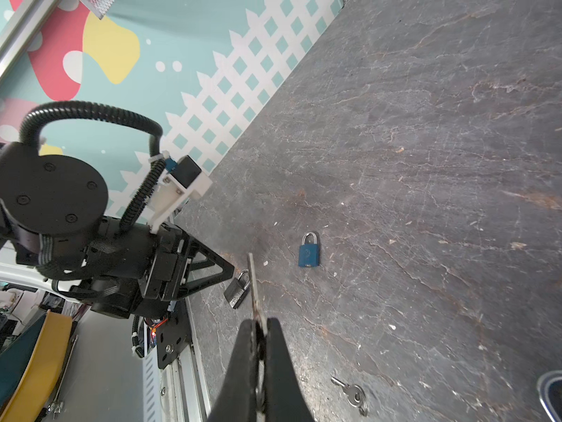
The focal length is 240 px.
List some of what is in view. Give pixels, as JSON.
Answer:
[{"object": "ring", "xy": [351, 394]}, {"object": "small silver key", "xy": [251, 281]}]

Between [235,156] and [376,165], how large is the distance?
1.143 feet

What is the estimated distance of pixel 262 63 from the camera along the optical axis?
0.618 m

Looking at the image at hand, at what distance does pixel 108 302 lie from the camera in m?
0.309

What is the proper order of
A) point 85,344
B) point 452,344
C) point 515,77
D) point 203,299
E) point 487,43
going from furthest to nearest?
point 85,344 > point 203,299 > point 487,43 > point 515,77 > point 452,344

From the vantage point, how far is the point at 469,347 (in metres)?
0.190

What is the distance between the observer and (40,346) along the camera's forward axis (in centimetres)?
50.8

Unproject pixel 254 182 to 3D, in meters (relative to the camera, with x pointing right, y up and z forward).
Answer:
(-0.053, 0.053, 0.457)

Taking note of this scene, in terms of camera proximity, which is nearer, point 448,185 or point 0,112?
point 448,185

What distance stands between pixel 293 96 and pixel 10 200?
49.2cm

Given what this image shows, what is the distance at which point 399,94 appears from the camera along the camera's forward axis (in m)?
0.343

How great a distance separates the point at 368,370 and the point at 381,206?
15.4 cm

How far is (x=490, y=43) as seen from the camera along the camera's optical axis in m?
0.294

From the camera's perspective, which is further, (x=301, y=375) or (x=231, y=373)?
(x=301, y=375)

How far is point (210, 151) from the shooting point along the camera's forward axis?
0.654m

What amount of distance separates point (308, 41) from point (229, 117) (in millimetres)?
299

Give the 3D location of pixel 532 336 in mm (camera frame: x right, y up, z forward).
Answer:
(167, -78, 176)

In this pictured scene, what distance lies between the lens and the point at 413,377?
200mm
